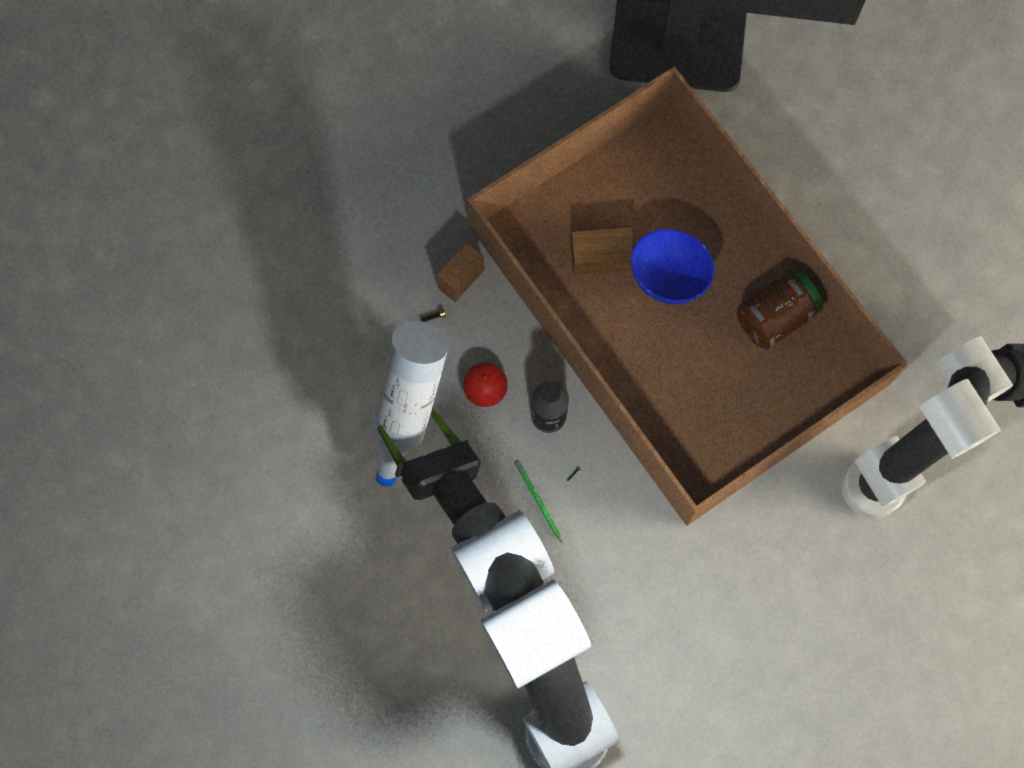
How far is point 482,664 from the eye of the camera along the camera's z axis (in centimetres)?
239.2

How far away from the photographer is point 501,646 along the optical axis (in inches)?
75.11

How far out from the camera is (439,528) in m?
2.45

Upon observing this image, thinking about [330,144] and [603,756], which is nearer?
[603,756]

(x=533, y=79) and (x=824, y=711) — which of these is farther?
(x=533, y=79)

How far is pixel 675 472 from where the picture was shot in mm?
2468

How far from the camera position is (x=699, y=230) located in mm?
2574

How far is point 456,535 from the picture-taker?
82.28 inches

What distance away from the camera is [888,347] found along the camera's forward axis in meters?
2.41

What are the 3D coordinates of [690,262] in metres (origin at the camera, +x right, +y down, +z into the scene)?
(0.285, -0.194, 2.522)

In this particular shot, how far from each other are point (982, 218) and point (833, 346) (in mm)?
337

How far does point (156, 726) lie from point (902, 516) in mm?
1182

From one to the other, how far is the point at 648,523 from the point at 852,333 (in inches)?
17.51

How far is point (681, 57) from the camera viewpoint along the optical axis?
2648 mm

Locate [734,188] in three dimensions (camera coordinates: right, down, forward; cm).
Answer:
(36.4, -32.0, 258.8)

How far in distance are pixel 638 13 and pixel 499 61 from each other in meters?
0.25

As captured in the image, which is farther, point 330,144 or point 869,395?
point 330,144
